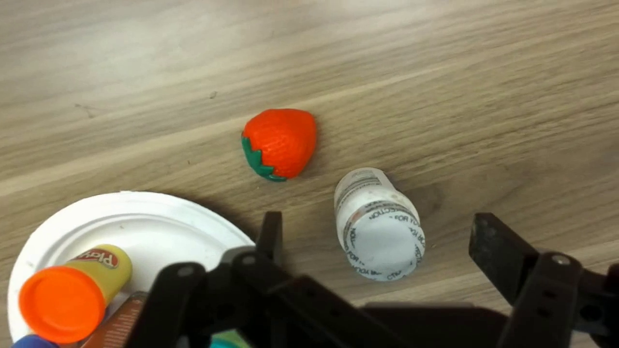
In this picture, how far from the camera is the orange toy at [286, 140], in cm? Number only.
21.0
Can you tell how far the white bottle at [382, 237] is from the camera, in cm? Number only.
17.4
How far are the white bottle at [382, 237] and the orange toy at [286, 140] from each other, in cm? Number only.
8.0
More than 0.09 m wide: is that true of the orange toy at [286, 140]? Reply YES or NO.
NO.
